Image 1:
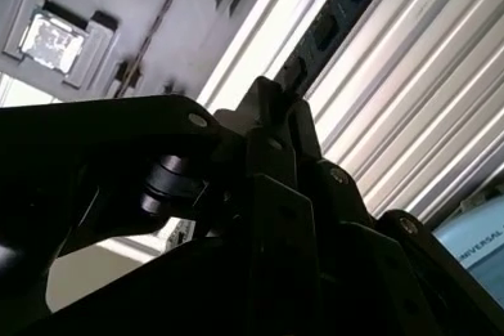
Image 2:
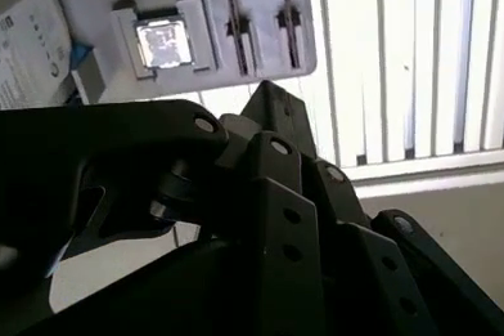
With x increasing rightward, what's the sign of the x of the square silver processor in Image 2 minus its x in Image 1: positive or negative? Positive.
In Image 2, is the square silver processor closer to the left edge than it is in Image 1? No.
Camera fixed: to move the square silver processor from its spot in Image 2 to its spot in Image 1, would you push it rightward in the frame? No.
